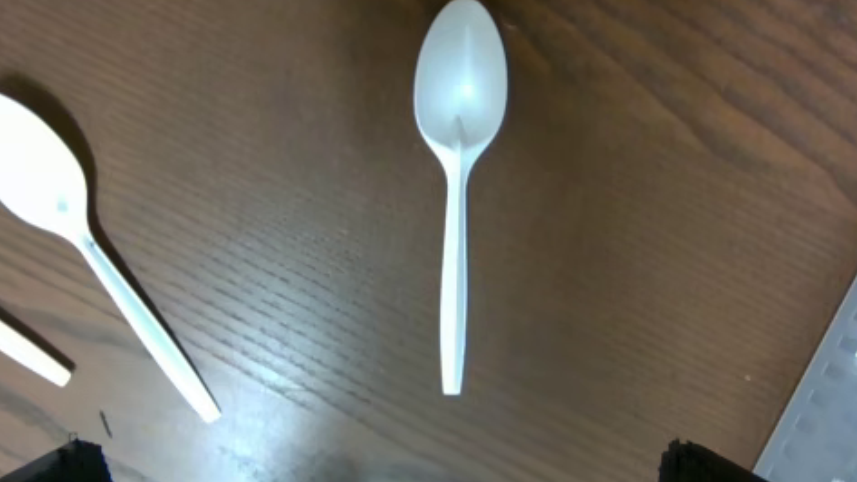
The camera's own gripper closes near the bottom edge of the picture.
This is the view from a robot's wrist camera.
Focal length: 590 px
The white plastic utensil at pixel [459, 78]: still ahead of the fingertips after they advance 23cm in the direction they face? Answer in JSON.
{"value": false}
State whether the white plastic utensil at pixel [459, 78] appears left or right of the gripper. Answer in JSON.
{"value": "right"}
